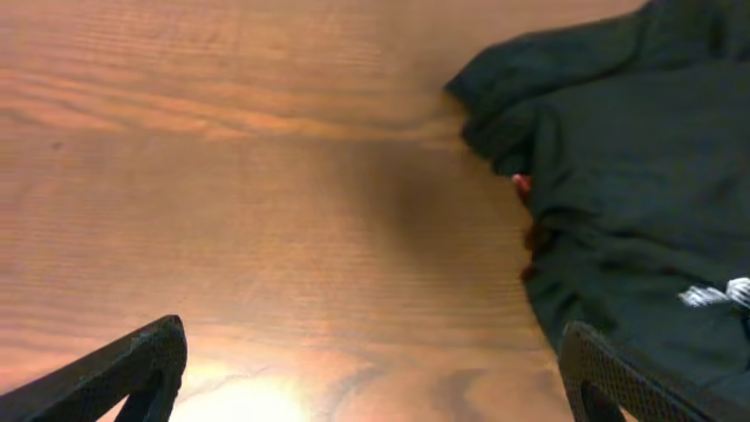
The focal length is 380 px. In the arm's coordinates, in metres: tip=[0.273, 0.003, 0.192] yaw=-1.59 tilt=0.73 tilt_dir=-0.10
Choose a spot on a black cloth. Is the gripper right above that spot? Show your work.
Black cloth: pixel (607, 100)
Where the gripper would land: (353, 334)
Error right in the image ~ 0.198 m
Error up in the image ~ 0.180 m
Image right, in the arm's axes = (cos(yaw), sin(yaw)) = (cos(-1.59), sin(-1.59)) = (-0.019, -1.000)
Image up, in the arm's axes = (-sin(yaw), cos(yaw)) = (1.000, -0.019)
Move = error right * image right + error up * image up = 0.198 * (-0.019, -1.000) + 0.180 * (1.000, -0.019) = (0.176, -0.201) m
Goal = tip + move = (0.273, 0.003) + (0.176, -0.201) = (0.449, -0.198) m
Length of the move = sqrt(0.176**2 + (-0.201)**2) = 0.267 m
Lined up (within 0.02 m)? 0.267 >= 0.02, so no
